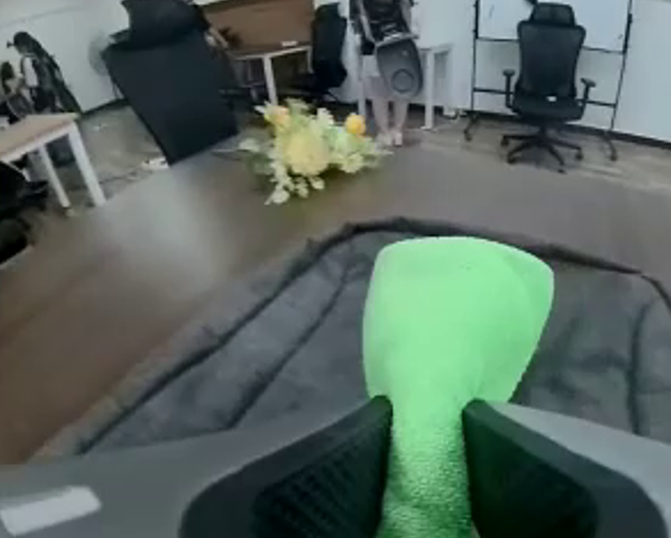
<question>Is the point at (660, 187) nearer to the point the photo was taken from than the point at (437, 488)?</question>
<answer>no</answer>
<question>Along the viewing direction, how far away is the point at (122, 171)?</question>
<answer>293.0 centimeters</answer>
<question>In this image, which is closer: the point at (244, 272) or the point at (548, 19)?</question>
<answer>the point at (244, 272)</answer>
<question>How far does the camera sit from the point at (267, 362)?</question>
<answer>21.3 centimeters</answer>
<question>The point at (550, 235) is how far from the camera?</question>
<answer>33.0 centimeters</answer>
